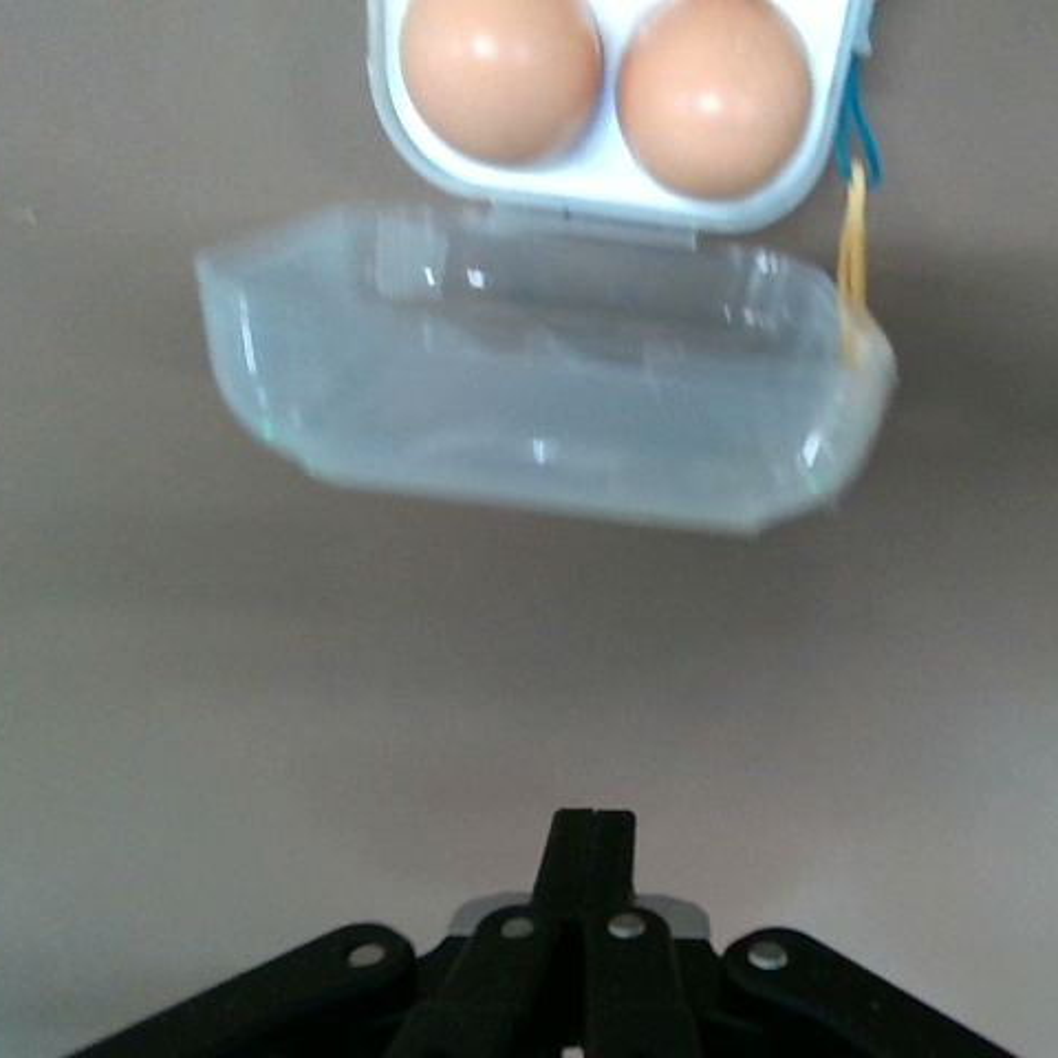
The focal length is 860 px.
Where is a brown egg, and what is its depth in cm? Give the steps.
Location: (503, 76)
Opposite edges: (406, 82), (600, 82)
Apparent size = 600 − 406 = 194 px
True size ≈ 4.0 cm
Depth = focal length × true size / apparent size = 860 × 4.0 / 194 = 17.7 cm
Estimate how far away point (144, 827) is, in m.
0.354
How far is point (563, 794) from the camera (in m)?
0.343
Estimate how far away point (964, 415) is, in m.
0.252
